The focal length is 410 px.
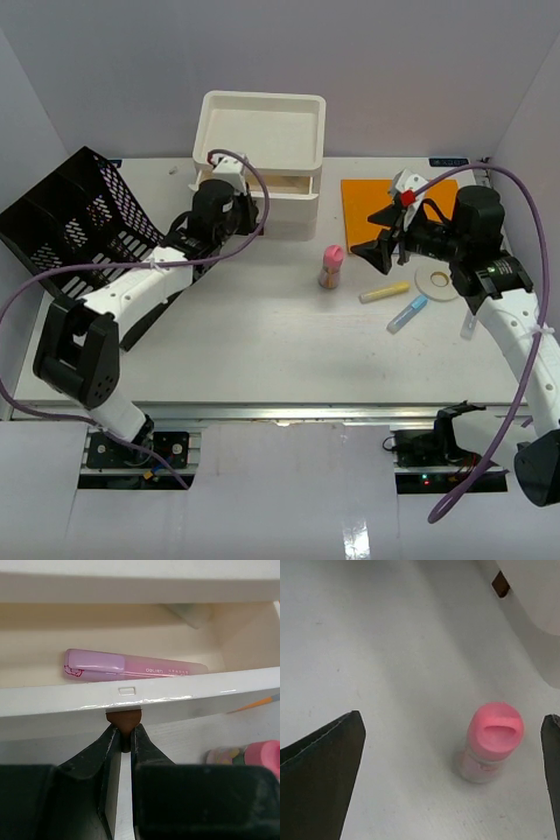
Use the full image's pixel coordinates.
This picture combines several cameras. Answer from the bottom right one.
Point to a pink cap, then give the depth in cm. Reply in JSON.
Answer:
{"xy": [490, 741], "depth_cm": 31.1}

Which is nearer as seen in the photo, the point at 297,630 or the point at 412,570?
the point at 297,630

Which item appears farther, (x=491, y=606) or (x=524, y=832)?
(x=491, y=606)

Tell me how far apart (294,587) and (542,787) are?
37.4cm

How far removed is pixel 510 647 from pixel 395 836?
248mm

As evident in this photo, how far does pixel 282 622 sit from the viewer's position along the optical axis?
494mm

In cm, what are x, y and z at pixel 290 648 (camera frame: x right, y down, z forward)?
(-14.5, -5.9, 48.0)

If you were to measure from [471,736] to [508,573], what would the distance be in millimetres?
138

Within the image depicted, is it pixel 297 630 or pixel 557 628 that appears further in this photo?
pixel 297 630

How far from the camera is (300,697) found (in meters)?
0.457

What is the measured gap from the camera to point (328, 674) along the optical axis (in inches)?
18.43

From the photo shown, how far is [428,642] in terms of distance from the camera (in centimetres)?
48.5

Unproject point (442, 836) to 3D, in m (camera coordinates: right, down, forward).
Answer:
(0.023, 0.131, 0.402)

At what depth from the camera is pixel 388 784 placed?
0.421 meters

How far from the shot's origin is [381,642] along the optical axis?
0.485m

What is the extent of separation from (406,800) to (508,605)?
0.826 feet

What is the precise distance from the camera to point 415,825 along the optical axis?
0.407 metres

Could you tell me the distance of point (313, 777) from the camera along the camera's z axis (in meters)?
0.109
